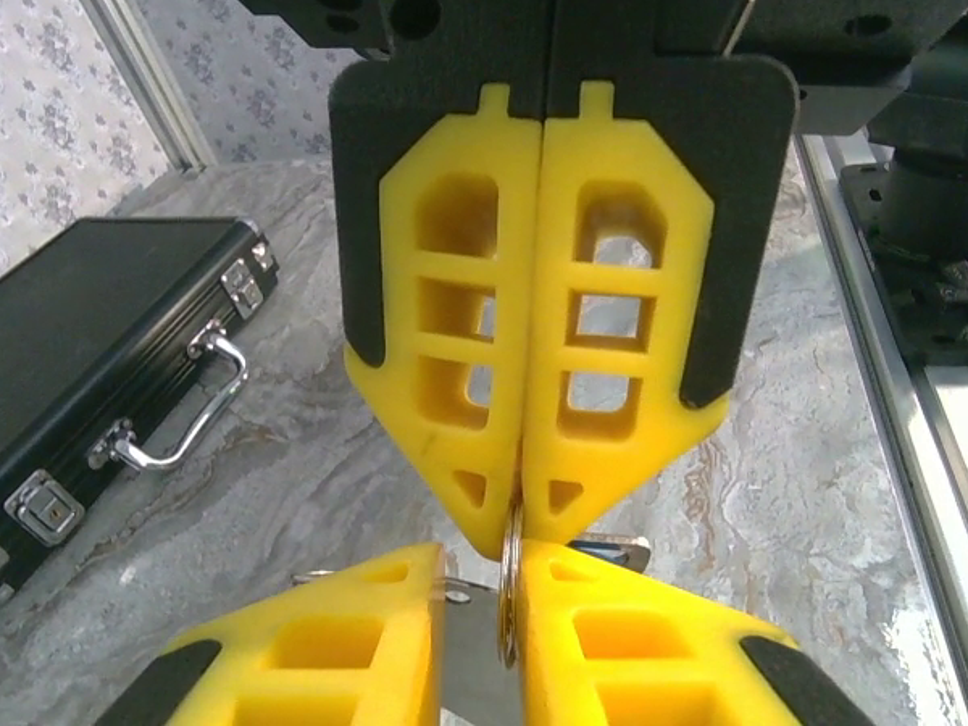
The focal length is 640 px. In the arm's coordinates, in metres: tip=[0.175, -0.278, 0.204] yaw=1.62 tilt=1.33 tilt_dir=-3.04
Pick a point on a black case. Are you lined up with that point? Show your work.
Black case: pixel (73, 347)
Where the gripper would land, going straight down: (474, 578)
Error right in the image ≈ -0.287 m
Error up in the image ≈ 0.254 m
Image right, in the arm's axes = (cos(yaw), sin(yaw)) = (cos(1.62), sin(1.62)) = (-0.049, 0.999)
Image up, in the arm's axes = (-sin(yaw), cos(yaw)) = (-0.999, -0.049)
Move = error right * image right + error up * image up = -0.287 * (-0.049, 0.999) + 0.254 * (-0.999, -0.049) = (-0.240, -0.299) m
Target = tip + move = (0.175, -0.278) + (-0.240, -0.299) = (-0.065, -0.577) m
Distance to move = sqrt((-0.240)^2 + (-0.299)^2) = 0.383 m
Lined up (within 0.02 m)? 0.383 >= 0.02, so no
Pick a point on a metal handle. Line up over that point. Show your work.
Metal handle: pixel (212, 339)
Where the gripper would land, going straight down: (474, 578)
Error right in the image ≈ -0.220 m
Error up in the image ≈ 0.288 m
Image right, in the arm's axes = (cos(yaw), sin(yaw)) = (cos(1.62), sin(1.62)) = (-0.049, 0.999)
Image up, in the arm's axes = (-sin(yaw), cos(yaw)) = (-0.999, -0.049)
Move = error right * image right + error up * image up = -0.220 * (-0.049, 0.999) + 0.288 * (-0.999, -0.049) = (-0.277, -0.234) m
Target = tip + move = (0.175, -0.278) + (-0.277, -0.234) = (-0.102, -0.512) m
Distance to move = sqrt((-0.277)^2 + (-0.234)^2) = 0.363 m
Lined up before the move (within 0.02 m)? 0.363 >= 0.02, so no
